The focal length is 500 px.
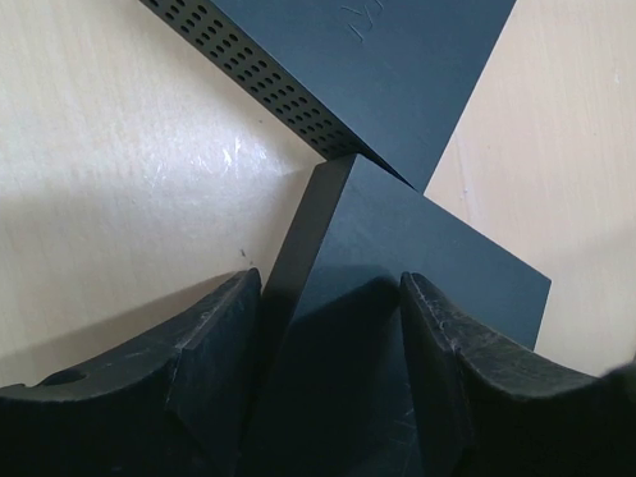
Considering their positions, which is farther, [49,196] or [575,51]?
[575,51]

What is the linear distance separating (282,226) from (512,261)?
0.083 m

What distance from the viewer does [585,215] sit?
0.248 m

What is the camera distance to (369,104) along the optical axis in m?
0.146

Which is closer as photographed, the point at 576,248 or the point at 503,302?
the point at 503,302

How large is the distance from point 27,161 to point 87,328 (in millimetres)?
43

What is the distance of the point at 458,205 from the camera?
19.9 centimetres

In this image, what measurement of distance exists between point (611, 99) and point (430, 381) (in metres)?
0.241

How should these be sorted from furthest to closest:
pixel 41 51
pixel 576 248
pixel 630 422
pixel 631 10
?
pixel 631 10
pixel 576 248
pixel 41 51
pixel 630 422

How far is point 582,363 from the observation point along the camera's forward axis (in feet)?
0.809

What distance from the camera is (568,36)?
24.2 cm

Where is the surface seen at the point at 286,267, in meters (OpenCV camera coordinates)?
(-0.009, 0.009, 0.149)

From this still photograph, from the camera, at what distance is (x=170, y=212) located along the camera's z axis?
14.0cm

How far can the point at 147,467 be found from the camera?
69mm

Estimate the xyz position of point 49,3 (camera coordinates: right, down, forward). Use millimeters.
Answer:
(-66, -58, 125)

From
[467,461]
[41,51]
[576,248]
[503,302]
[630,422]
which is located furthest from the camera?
[576,248]

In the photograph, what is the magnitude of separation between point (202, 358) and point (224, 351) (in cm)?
1.6

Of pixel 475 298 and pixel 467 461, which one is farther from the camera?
pixel 475 298

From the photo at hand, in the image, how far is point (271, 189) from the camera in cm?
15.6

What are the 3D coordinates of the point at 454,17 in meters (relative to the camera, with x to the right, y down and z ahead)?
(0.046, -0.075, 0.164)

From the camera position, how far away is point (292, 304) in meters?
0.135

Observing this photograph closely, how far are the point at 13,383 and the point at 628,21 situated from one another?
1.099ft

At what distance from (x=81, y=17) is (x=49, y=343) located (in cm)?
8.2
